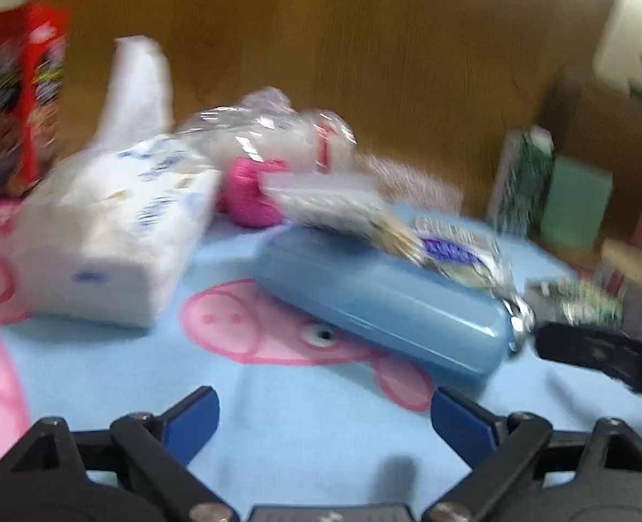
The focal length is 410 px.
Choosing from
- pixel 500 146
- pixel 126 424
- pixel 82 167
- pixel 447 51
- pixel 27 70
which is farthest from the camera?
pixel 500 146

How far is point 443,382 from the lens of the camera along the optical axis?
0.643 ft

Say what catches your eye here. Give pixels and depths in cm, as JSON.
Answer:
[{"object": "blue cartoon-pig blanket", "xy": [310, 436], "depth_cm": 15.4}, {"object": "pink soft ball", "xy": [250, 191], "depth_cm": 29.3}, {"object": "red snack box", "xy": [16, 98], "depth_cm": 26.6}, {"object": "wooden board", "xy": [321, 33], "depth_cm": 40.9}, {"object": "white tissue pack", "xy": [114, 235], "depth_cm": 17.3}, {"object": "blue hard case", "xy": [386, 300], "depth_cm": 19.8}]

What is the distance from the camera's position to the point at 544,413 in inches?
7.25

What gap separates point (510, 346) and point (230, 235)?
8.19 inches

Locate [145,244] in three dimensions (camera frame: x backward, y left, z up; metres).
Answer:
(-0.179, 0.083, 0.009)

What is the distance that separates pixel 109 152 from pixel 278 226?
15.4 centimetres

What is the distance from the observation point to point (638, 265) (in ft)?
0.93

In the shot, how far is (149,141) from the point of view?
0.849 ft

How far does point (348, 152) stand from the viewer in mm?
366

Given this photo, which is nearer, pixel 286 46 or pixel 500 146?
pixel 286 46

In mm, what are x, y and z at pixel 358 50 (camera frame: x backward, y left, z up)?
(-419, -41, 242)

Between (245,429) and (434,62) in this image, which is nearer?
(245,429)

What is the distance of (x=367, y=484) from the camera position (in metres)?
0.14

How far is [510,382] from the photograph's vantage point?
205 mm

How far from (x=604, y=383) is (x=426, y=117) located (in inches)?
14.03

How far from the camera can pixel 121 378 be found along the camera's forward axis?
0.16 meters

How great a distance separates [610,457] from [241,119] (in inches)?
14.75
